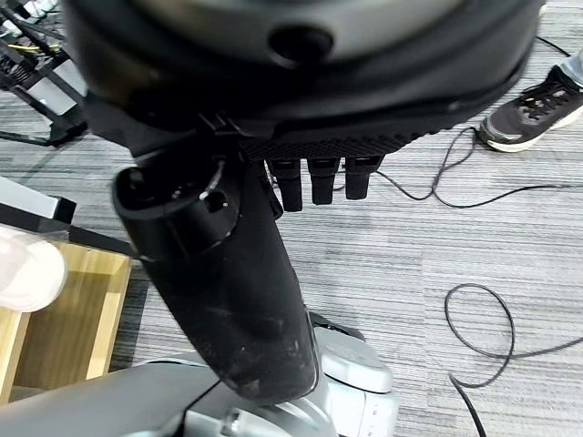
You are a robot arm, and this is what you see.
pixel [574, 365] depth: 51.0 cm
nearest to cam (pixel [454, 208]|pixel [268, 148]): pixel [268, 148]
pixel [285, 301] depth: 8.4 cm
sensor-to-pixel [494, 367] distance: 53.2 cm
